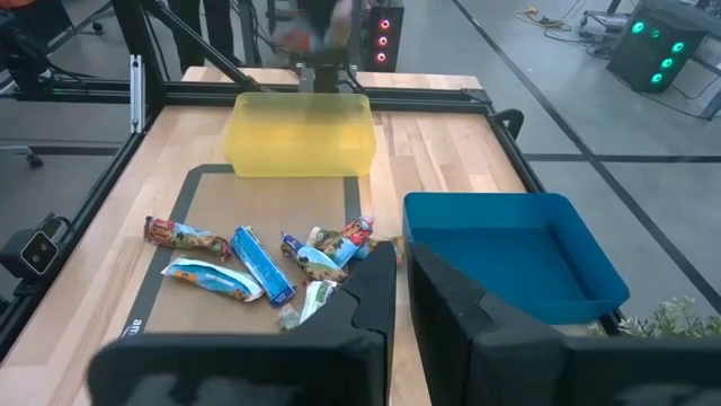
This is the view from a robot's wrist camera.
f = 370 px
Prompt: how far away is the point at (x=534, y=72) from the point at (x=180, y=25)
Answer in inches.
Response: Around 121.4 inches.

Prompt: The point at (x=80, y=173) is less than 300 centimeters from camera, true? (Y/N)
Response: Y.

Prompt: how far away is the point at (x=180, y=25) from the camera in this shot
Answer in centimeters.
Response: About 67.4 centimeters from the camera.

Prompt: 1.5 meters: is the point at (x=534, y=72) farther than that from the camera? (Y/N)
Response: Y.

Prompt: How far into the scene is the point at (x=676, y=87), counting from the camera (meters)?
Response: Around 3.018 meters.

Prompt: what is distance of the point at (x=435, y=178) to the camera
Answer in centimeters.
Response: Roughly 66.5 centimeters.

